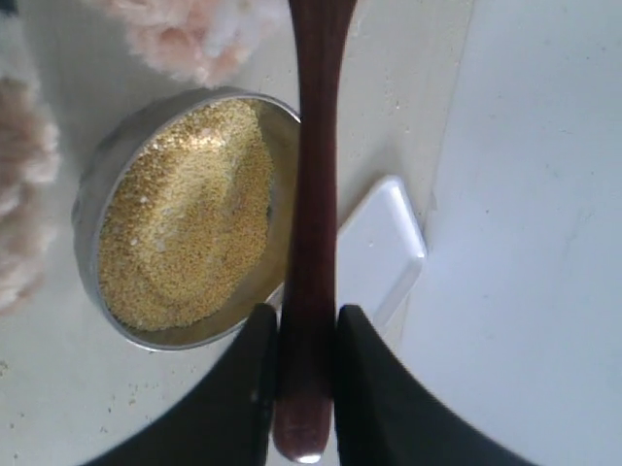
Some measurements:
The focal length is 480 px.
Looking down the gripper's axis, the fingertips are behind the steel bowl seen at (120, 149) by 9 centimeters.
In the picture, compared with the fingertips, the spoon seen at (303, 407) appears lower.
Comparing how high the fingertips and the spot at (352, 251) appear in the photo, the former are lower.
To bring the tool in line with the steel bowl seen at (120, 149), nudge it left.
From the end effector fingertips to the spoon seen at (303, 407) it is 2 centimeters.
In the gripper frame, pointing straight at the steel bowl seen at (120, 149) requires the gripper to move up.
